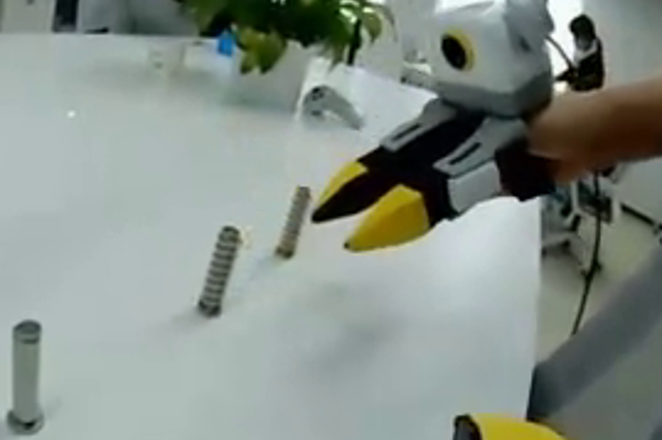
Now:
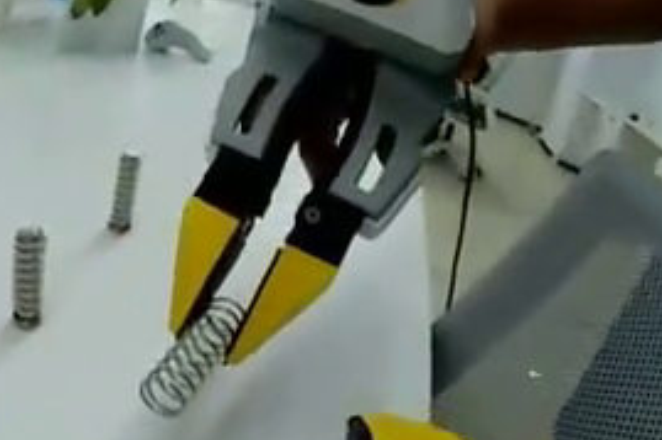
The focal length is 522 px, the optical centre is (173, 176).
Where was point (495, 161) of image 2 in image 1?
[616, 255]
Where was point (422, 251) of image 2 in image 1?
[533, 309]
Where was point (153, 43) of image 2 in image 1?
[311, 105]
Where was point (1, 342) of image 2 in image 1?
[184, 324]
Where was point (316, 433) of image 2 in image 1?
[430, 429]
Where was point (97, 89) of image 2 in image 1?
[261, 140]
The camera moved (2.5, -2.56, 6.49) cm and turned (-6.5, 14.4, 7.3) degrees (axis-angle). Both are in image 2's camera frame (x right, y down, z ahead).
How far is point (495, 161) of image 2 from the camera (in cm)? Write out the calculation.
In image 1: (616, 255)
Lens distortion: too large to triangulate
Depth by eye ≈ 356.4 cm
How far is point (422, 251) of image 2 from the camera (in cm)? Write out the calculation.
In image 1: (533, 309)
Lens distortion: too large to triangulate
Depth by eye ≈ 39.2 cm
